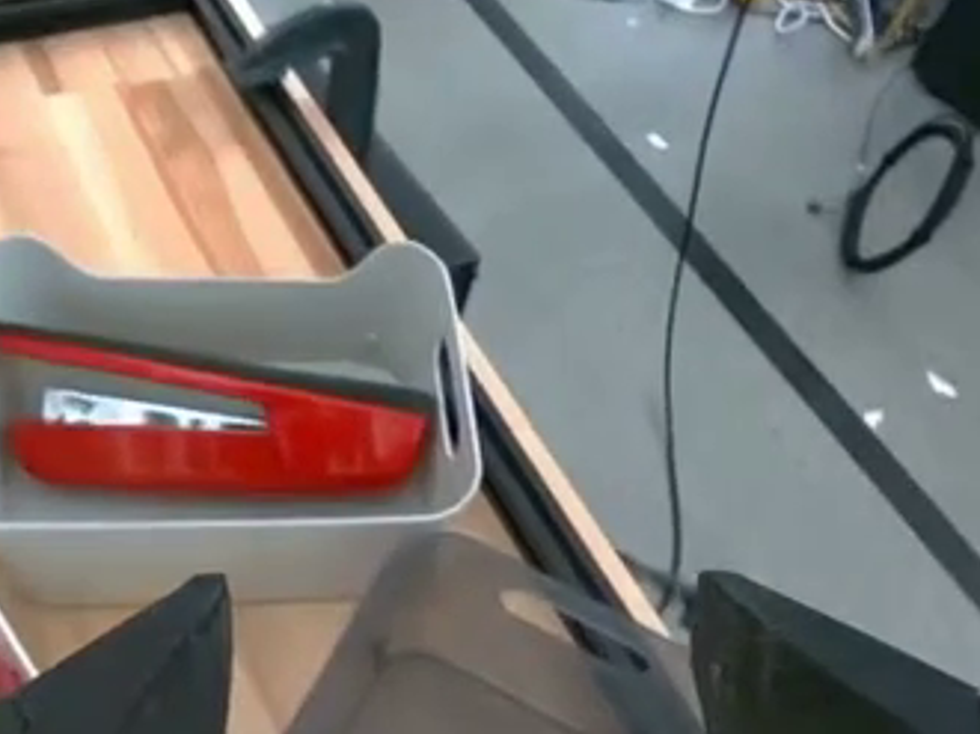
the on-screen vertical direction for getting the red stapler to the grey bin @ column 96, row 548 is down
From the camera's view, the hand is located, with respect to the red stapler, on the right.
Relative to the grey bin @ column 96, row 548, the gripper is on the right.
